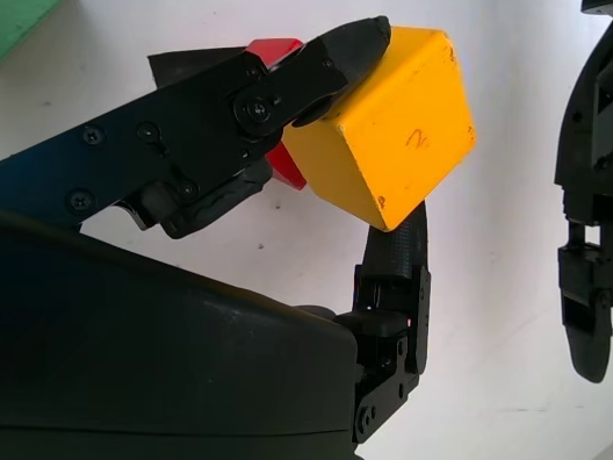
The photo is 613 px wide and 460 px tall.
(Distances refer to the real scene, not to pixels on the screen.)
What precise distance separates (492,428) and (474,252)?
0.712 feet

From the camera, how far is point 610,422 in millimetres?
627

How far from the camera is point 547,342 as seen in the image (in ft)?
1.554

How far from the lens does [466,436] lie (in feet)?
1.452

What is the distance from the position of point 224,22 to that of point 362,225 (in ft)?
0.495

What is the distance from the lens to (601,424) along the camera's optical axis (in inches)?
24.20

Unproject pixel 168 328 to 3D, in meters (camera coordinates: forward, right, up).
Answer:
(0.063, -0.019, -0.013)

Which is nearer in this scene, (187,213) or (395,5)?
(187,213)

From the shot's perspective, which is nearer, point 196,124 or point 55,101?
point 196,124

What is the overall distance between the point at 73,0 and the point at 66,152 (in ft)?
0.493

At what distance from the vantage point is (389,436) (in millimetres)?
381

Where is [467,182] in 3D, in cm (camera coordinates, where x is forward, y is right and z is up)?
(33.6, 12.0, 3.5)

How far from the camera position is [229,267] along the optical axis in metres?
0.262

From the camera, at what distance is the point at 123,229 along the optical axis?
226 millimetres

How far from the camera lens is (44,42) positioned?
0.606ft

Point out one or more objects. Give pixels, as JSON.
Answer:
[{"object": "yellow block", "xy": [388, 121]}, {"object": "red block", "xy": [282, 163]}]

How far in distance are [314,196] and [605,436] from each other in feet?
2.066

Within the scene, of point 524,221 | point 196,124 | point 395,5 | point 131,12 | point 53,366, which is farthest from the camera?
point 524,221
